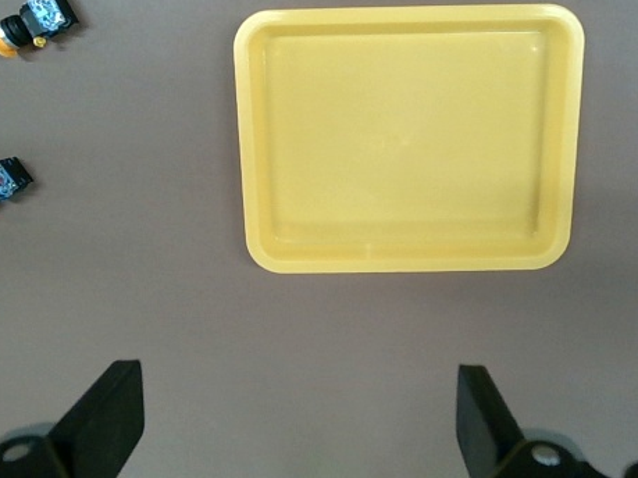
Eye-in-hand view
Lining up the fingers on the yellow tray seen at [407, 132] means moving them 8.3 centimetres to the right and 6.3 centimetres up.
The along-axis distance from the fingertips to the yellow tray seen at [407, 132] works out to 39.6 centimetres.
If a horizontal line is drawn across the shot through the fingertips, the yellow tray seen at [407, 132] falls above it.
